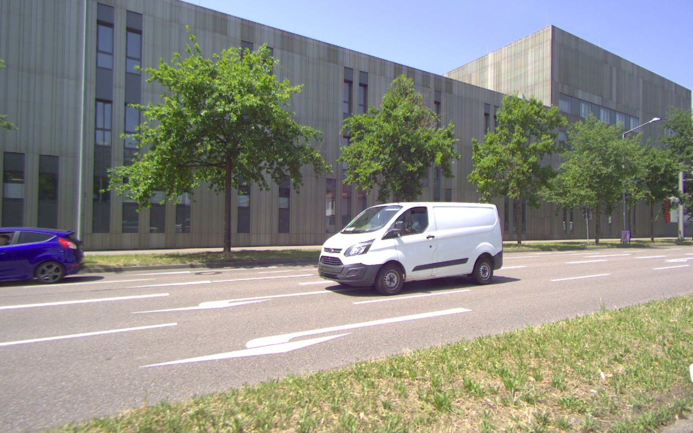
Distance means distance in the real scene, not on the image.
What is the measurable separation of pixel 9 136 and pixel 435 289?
20.7 meters

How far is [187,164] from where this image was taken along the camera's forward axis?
18.0 metres

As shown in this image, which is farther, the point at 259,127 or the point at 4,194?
the point at 4,194

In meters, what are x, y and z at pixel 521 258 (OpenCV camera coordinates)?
(7.30, 1.70, 15.84)

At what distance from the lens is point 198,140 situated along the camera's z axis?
44.9ft

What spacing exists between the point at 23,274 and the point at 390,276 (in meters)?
9.21

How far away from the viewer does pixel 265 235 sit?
23975 mm

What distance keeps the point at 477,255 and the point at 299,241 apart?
676 inches

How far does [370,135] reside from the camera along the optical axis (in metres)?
19.8

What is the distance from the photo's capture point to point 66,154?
736 inches

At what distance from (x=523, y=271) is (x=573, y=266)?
2.86 meters

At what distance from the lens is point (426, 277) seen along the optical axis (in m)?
10.0

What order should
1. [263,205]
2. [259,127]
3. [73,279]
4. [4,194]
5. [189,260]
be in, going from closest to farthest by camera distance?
[73,279], [189,260], [259,127], [4,194], [263,205]

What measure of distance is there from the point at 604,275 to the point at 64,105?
77.7 ft

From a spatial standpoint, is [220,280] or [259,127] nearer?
[220,280]

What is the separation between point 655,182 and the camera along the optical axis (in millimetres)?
36208

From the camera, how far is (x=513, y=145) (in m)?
25.0

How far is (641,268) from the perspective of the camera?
40.1 feet

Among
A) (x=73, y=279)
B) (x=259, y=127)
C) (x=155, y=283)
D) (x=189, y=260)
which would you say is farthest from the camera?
(x=259, y=127)

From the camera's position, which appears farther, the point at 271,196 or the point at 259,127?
the point at 271,196

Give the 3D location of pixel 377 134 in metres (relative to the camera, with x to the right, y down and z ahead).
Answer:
(1.63, -4.17, 20.04)

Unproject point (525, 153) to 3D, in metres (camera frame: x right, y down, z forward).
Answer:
(11.73, -3.99, 24.89)

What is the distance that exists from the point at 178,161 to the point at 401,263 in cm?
1281
